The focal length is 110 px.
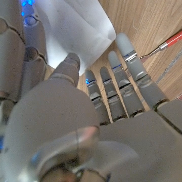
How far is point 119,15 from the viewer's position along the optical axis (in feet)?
0.507

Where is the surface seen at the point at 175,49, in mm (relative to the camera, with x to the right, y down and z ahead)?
(198, -89, 239)

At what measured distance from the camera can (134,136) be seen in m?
0.059

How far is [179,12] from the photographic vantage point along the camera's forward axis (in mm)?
169

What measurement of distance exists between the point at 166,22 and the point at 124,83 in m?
0.142

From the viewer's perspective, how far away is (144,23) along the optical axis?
0.562ft

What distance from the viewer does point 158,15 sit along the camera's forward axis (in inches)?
6.54

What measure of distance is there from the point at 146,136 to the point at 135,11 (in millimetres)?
164

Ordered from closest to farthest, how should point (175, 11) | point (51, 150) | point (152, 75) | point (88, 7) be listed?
point (51, 150) < point (88, 7) < point (175, 11) < point (152, 75)

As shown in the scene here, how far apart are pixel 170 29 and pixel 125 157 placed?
9.22 inches

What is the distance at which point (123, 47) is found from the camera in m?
0.130

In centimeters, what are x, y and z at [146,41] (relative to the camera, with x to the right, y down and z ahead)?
(10.5, -8.6, 20.0)

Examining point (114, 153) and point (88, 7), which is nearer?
point (114, 153)

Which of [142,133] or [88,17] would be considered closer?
[142,133]

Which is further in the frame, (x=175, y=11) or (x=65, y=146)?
(x=175, y=11)

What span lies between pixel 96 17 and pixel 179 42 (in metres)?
0.203

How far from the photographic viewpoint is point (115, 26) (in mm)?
166

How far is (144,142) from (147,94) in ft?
0.171

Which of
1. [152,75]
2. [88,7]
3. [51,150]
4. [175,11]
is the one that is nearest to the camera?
[51,150]

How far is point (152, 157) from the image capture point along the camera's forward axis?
48 millimetres

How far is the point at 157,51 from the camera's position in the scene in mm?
222

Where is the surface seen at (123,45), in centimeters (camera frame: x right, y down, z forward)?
(3.9, -4.9, 13.0)

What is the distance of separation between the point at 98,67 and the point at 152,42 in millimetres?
114
